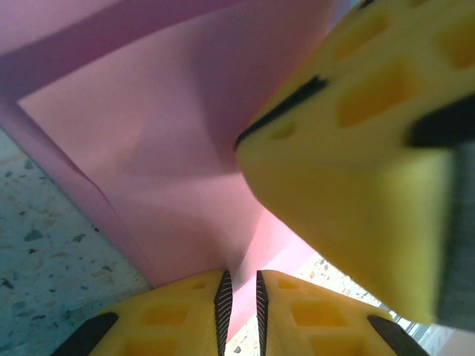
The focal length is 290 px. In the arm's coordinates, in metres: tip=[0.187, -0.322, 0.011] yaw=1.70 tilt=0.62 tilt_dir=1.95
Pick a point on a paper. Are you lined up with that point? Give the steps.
Paper: at (171, 148)
Where the gripper would land if lowered vertically: (236, 279)
Gap right in the picture ≈ -0.018 m
Gap up in the picture ≈ 0.047 m
Picture right, in the arm's axes = (cos(yaw), sin(yaw)) = (cos(1.70), sin(1.70)) = (-0.129, 0.992)
Picture up, in the arm's axes = (-sin(yaw), cos(yaw)) = (-0.992, -0.129)
Move = gap right × picture right + gap up × picture up = -0.018 × (-0.129, 0.992) + 0.047 × (-0.992, -0.129) = (-0.044, -0.024) m
New position = tip + move = (0.187, -0.322) + (-0.044, -0.024) = (0.143, -0.346) m
Distance to move = √((-0.044)² + (-0.024)²) = 0.050 m
Lined up (within 0.02 m)? 0.050 ≥ 0.02, so no
